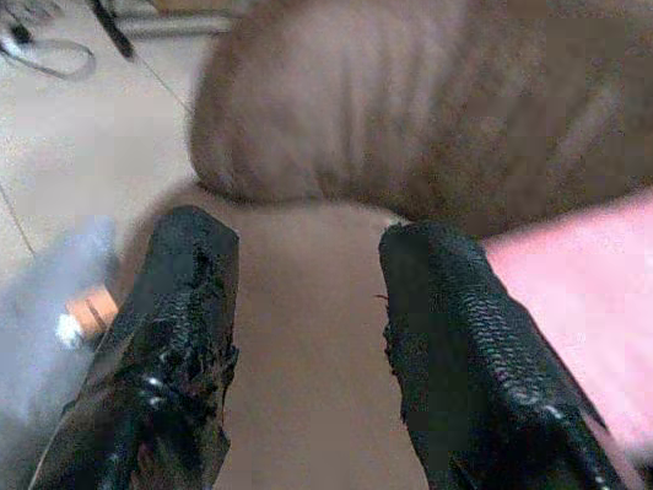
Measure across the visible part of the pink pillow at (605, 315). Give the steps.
Actual size ≈ 23.1 cm
Opposite edges: (574, 214), (645, 445)
Apparent size = √((645 - 574)² + (445 - 214)²) = 242 px
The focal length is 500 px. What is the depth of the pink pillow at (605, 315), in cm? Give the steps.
Distance = focal length × actual size / apparent size = 500 × 23.1 / 242 = 47.7 cm
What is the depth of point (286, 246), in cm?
63.7
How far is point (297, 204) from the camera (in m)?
0.720
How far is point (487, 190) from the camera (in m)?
0.672
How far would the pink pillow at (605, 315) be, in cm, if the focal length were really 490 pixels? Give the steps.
Distance = focal length × actual size / apparent size = 490 × 23.1 / 242 = 46.8 cm
